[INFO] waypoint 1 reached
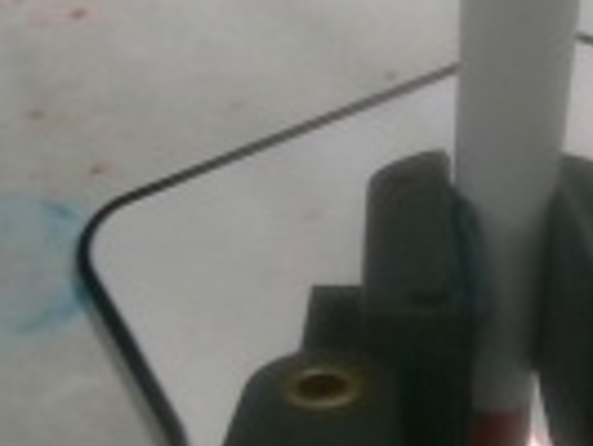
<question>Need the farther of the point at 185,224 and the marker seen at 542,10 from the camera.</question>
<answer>The point at 185,224 sits farther back.</answer>
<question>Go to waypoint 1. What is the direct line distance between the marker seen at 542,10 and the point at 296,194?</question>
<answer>Roughly 15.8 centimeters in a straight line.</answer>
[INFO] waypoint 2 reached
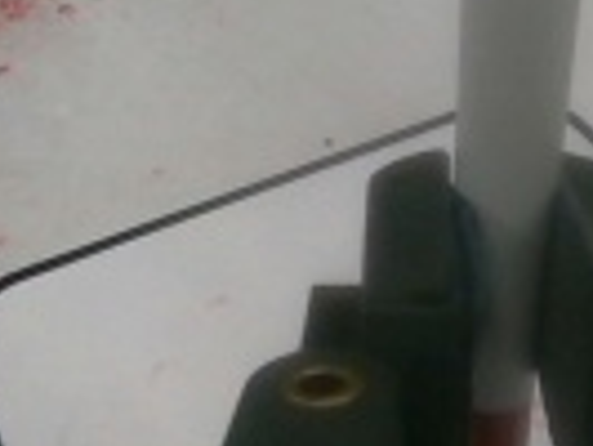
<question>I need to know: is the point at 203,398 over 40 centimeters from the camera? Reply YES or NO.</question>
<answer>NO.</answer>
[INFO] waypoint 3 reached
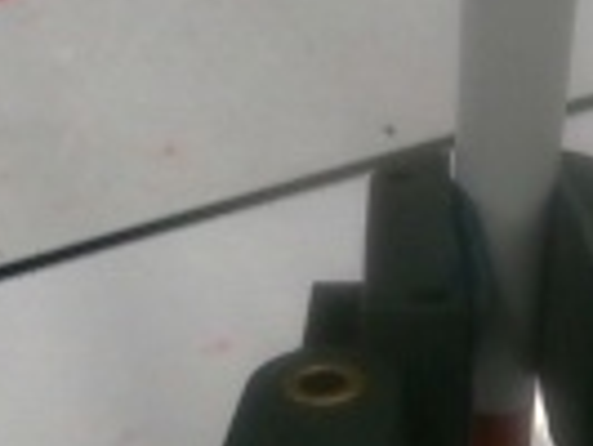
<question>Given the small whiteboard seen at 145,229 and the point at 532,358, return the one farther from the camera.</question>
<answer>That would be the small whiteboard seen at 145,229.</answer>
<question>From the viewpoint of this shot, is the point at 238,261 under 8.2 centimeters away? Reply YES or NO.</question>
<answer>NO.</answer>
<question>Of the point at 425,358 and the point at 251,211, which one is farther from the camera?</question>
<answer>The point at 251,211 is the more distant one.</answer>
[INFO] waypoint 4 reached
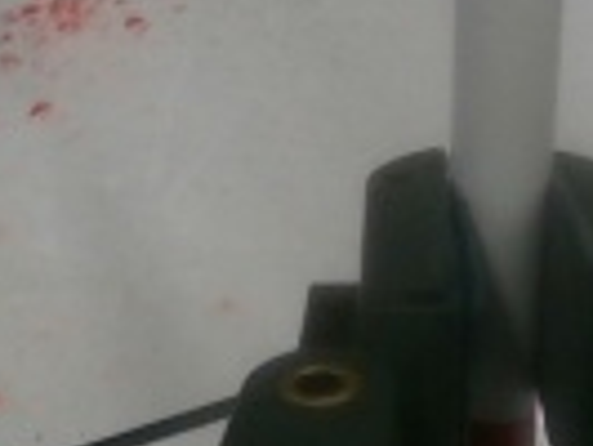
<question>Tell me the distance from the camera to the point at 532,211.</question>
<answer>Roughly 9.4 centimeters from the viewpoint.</answer>
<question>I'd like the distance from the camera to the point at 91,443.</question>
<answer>The depth is 15.3 centimeters.</answer>
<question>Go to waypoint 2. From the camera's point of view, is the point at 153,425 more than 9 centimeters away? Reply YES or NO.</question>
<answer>YES.</answer>
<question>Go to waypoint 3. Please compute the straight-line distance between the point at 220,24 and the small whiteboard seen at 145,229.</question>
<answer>The distance is about 6.3 centimeters.</answer>
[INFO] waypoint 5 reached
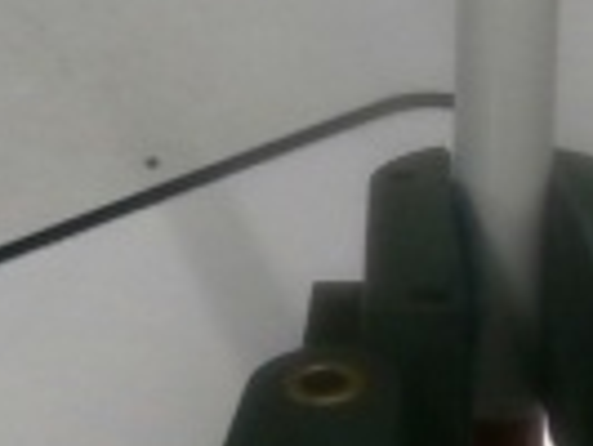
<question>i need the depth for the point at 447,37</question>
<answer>Approximately 19.2 centimeters.</answer>
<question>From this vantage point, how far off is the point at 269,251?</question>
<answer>Roughly 15.8 centimeters.</answer>
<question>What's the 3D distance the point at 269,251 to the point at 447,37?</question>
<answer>I'd say 6.4 centimeters.</answer>
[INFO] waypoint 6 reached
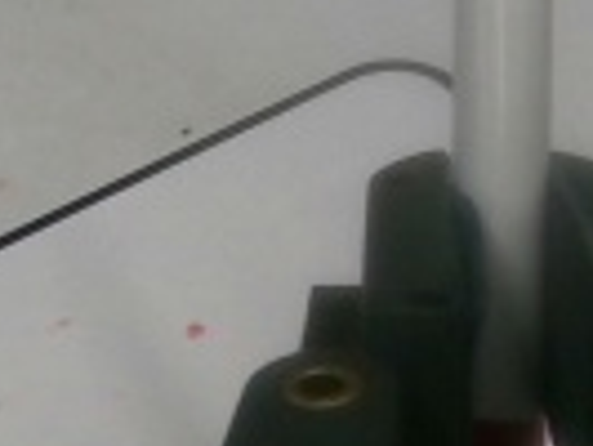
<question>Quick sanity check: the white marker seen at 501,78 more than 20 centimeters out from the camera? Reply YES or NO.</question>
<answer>NO.</answer>
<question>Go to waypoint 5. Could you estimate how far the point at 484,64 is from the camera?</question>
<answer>It's about 9.1 centimeters away.</answer>
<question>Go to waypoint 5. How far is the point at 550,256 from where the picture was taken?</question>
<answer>I'd say 9.2 centimeters.</answer>
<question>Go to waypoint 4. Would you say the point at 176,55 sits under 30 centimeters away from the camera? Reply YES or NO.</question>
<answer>YES.</answer>
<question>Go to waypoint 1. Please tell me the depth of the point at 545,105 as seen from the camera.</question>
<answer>That's 8.8 centimeters.</answer>
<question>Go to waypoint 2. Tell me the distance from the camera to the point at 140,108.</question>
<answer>I'd estimate 26.8 centimeters.</answer>
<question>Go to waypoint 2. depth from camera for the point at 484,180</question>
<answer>Depth: 9.2 centimeters.</answer>
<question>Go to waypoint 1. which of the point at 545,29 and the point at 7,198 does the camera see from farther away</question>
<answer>The point at 7,198, by depth.</answer>
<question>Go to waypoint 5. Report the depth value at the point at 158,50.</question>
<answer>Looks like 19.5 centimeters.</answer>
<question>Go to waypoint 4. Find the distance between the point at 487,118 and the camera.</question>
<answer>Approximately 9.2 centimeters.</answer>
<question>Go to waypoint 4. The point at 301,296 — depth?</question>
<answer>17.4 centimeters.</answer>
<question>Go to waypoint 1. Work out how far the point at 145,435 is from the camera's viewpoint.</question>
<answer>About 20.2 centimeters.</answer>
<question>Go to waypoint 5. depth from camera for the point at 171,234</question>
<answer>It's 16.1 centimeters away.</answer>
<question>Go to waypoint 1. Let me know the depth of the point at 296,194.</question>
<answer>24.0 centimeters, roughly.</answer>
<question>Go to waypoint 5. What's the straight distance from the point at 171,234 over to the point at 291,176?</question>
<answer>It comes to 2.3 centimeters.</answer>
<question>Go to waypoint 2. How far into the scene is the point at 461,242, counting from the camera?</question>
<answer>I'd say 8.7 centimeters.</answer>
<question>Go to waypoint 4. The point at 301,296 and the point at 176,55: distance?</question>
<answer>Around 7.1 centimeters, point to point.</answer>
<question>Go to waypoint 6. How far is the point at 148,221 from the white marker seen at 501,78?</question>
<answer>Around 13.5 centimeters.</answer>
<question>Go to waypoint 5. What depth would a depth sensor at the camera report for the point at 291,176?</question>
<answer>It's about 16.8 centimeters away.</answer>
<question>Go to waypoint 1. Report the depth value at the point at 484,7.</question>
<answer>Roughly 8.5 centimeters from the viewpoint.</answer>
